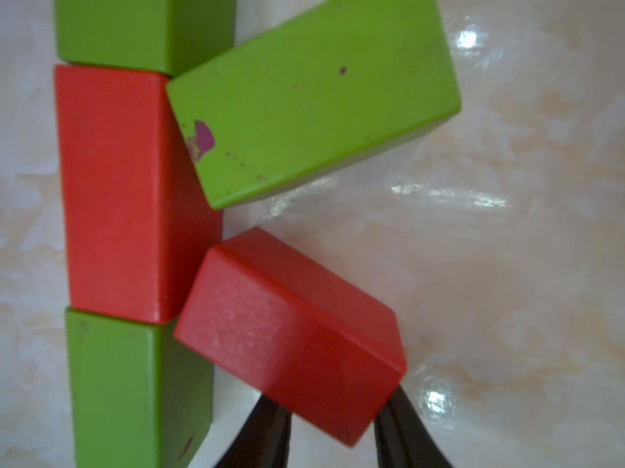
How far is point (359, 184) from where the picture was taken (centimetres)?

9.0 centimetres.

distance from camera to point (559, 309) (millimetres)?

86 millimetres.

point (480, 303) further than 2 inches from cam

Yes.

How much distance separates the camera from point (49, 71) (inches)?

4.1 inches.

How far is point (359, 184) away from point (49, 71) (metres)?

0.124 metres.

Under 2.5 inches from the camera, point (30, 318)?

No.

